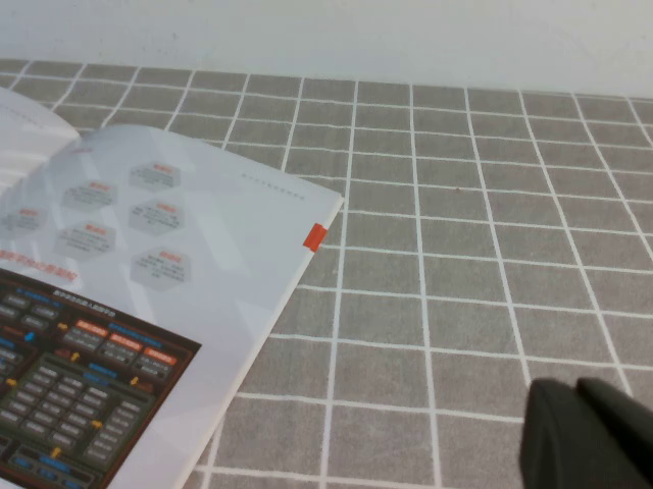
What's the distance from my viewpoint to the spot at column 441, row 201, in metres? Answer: 0.44
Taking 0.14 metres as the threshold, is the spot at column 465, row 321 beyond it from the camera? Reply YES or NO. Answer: YES
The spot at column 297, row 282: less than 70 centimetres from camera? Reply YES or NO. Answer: YES
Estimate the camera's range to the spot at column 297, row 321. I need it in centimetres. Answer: 34
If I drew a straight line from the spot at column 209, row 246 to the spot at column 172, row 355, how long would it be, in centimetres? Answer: 9
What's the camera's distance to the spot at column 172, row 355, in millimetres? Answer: 306
